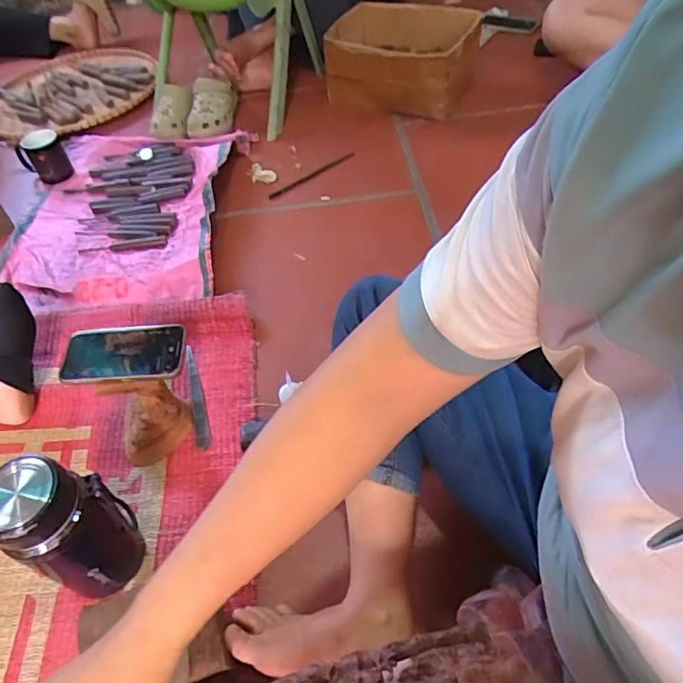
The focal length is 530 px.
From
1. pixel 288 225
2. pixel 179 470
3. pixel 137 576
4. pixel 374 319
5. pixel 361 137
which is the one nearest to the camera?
pixel 374 319

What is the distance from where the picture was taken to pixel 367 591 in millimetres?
540

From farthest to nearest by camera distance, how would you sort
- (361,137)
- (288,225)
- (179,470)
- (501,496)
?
(361,137) > (288,225) > (179,470) > (501,496)

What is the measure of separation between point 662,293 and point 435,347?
0.402 ft

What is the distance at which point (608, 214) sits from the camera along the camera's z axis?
21.5 cm

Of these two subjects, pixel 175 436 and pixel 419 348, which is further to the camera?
pixel 175 436

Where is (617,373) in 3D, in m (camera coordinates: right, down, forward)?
(0.126, 0.015, 0.246)

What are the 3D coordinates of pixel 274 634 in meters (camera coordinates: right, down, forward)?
(-0.071, 0.309, 0.549)

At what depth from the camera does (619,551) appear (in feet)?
0.814

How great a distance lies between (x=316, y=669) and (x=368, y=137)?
1046 millimetres

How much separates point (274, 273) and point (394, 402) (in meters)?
0.706

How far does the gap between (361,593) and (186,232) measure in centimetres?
71.4

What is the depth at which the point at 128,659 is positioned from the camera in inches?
11.52

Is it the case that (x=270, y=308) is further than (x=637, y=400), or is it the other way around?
(x=270, y=308)

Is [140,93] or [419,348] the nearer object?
[419,348]

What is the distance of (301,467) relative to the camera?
0.339 m

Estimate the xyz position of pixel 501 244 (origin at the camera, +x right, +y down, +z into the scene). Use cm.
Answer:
(8.0, -4.8, 26.7)

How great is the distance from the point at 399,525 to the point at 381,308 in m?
0.300

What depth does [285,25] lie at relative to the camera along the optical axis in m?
1.164

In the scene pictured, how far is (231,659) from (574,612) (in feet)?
1.134

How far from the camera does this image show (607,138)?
0.697 ft

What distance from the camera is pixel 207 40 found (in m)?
1.332

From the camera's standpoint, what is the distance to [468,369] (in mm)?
312
